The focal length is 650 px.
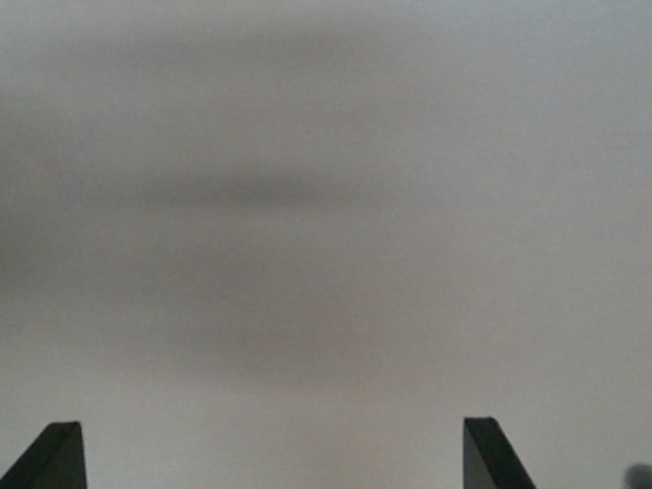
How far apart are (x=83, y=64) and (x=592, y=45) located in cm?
38.6

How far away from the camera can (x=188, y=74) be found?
49.4 cm

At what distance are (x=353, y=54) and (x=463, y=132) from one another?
0.333 feet

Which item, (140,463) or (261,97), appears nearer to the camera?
(261,97)

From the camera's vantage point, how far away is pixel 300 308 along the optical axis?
1.845 feet

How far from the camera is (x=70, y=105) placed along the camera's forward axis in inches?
20.37

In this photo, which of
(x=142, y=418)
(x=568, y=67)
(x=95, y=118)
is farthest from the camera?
(x=142, y=418)

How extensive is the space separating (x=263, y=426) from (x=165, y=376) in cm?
10.3

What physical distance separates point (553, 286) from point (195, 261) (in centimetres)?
29.8

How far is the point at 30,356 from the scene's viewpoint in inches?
24.58

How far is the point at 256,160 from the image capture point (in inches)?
20.23

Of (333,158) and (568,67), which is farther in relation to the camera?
(333,158)

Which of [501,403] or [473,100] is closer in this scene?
[473,100]

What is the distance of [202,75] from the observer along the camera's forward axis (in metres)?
0.492

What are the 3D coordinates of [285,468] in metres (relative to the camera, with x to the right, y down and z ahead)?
(-0.039, 0.214, 0.634)

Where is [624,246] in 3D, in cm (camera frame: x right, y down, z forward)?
(23.1, 0.1, 50.2)

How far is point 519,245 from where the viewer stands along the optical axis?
51.2 cm

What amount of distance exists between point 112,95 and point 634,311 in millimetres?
454

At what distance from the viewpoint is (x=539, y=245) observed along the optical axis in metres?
0.510

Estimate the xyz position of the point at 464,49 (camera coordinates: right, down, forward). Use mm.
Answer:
(101, -142, 459)

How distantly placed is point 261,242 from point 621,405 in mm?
334

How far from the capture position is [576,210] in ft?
1.625

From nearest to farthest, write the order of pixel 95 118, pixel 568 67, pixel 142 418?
pixel 568 67 → pixel 95 118 → pixel 142 418
